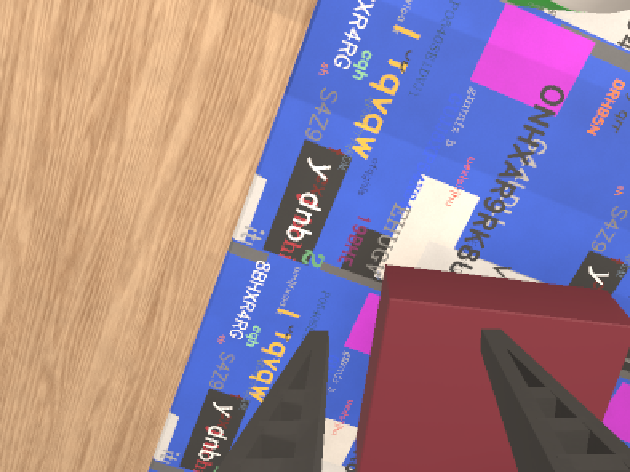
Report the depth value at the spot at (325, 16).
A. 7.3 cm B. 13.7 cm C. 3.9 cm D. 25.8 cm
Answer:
D. 25.8 cm
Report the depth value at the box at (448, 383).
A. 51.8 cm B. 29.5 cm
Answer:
B. 29.5 cm
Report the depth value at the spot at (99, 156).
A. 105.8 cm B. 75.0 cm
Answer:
A. 105.8 cm
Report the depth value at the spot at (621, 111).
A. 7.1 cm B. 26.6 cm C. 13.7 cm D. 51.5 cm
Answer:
B. 26.6 cm
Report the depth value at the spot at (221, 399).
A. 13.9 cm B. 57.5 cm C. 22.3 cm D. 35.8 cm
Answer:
D. 35.8 cm
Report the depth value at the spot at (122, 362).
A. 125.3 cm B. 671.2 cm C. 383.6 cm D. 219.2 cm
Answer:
A. 125.3 cm
